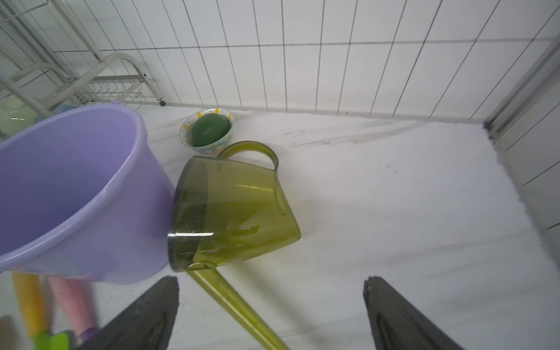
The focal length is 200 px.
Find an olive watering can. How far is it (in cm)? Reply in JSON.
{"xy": [232, 216], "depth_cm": 25.4}
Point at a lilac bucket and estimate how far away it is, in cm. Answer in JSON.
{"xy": [86, 187], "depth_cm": 32.3}
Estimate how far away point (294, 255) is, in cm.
29.9
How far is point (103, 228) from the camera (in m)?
0.20
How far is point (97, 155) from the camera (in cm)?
31.1
